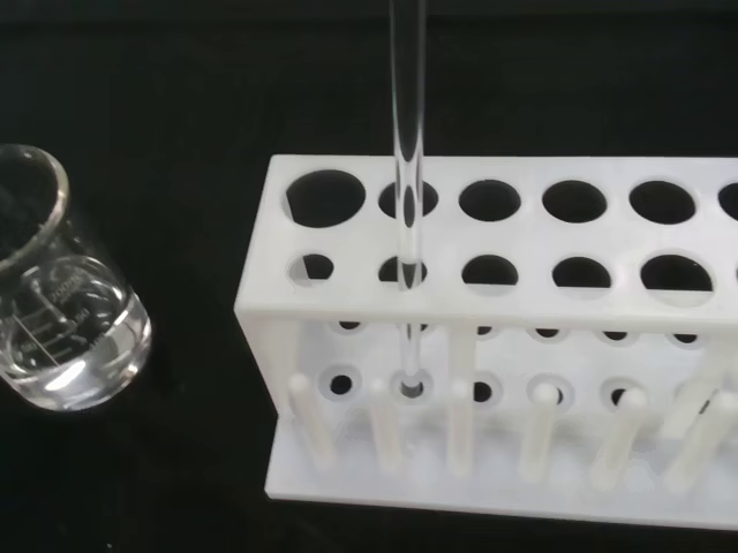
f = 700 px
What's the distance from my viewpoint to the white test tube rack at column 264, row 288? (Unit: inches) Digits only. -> 9.1
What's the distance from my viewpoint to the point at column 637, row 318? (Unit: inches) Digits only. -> 8.3
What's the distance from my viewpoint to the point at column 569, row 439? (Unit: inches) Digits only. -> 11.0
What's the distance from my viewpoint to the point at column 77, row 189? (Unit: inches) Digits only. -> 15.3
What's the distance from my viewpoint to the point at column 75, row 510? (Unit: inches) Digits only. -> 11.1
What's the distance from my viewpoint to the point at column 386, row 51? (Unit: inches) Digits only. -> 17.3
